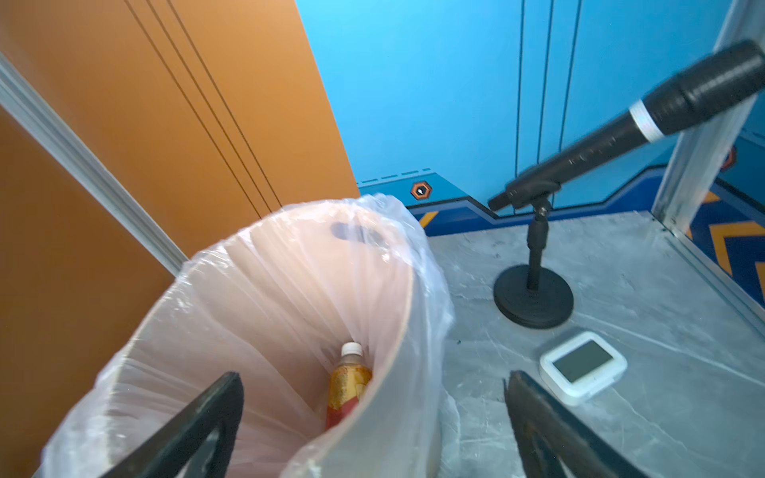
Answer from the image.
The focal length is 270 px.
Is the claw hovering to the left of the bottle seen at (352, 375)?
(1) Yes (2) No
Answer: (2)
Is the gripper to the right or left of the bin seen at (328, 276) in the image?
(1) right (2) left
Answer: (1)
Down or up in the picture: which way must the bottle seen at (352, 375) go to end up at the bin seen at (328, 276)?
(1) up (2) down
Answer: (1)
